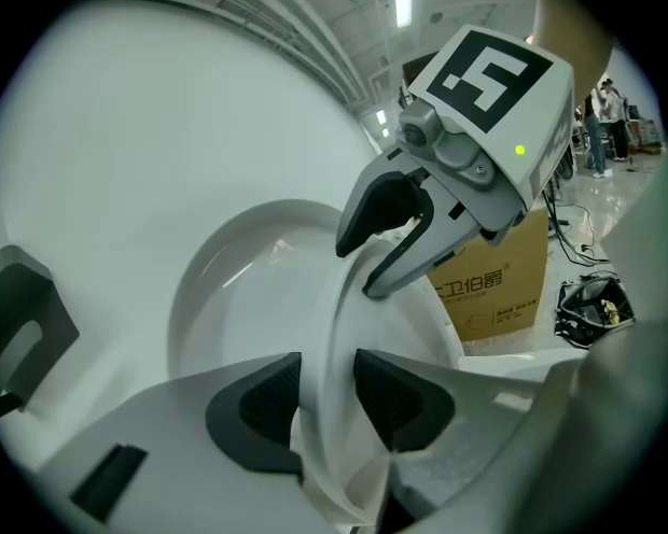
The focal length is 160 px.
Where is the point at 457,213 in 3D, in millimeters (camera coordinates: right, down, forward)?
(75, -33, 84)

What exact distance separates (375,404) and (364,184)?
162 mm

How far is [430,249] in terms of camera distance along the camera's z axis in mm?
95

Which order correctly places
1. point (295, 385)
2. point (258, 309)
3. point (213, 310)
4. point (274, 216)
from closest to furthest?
point (295, 385)
point (213, 310)
point (258, 309)
point (274, 216)

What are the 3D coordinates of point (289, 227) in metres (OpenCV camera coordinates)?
(-0.053, -0.047, 0.187)

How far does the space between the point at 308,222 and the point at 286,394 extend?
188 mm

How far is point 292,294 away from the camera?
167 millimetres

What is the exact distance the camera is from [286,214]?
17.6 cm

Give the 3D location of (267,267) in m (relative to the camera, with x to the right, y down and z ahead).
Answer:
(-0.066, 0.000, 0.156)

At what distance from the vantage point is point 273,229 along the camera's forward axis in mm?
169

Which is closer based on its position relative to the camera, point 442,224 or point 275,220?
point 442,224

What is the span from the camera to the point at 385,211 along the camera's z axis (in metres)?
0.147

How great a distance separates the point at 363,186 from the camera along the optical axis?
0.138m

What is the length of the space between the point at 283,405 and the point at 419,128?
0.169 meters

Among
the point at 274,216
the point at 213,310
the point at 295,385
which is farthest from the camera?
the point at 274,216

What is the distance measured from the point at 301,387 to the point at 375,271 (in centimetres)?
9.2

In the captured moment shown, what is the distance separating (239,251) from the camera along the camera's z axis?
13.5cm

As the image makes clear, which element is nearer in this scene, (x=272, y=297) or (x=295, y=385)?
(x=295, y=385)

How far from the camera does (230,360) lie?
0.102 meters

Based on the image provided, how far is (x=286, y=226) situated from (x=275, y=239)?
0.073 ft

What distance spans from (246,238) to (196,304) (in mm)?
72

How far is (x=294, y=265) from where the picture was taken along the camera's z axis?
0.181 m
